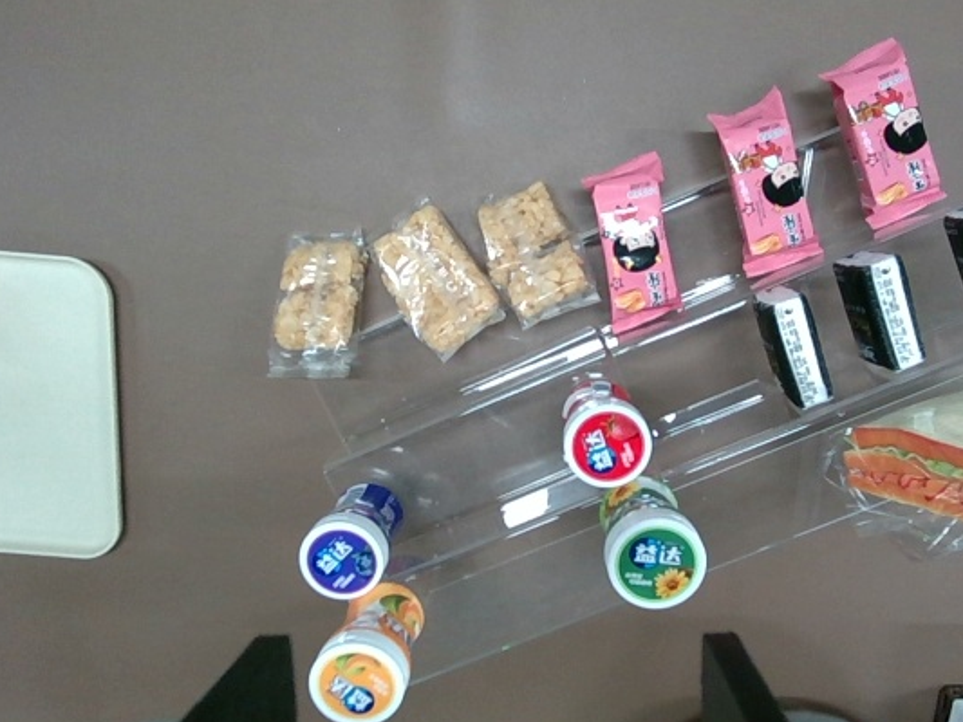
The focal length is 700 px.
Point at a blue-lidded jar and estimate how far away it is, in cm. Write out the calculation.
Position in the image: (345, 553)
Edge pixels: (327, 516), (384, 569)
Size in the image = sqrt((384 - 327)**2 + (569 - 516)**2) = 78 px
True size ~ 5.0 cm
Distance = focal length * true size / size in the image = 700 * 5.0 / 78 = 44.9 cm
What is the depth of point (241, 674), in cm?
12.0
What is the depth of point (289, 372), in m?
0.551
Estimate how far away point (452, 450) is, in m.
0.606
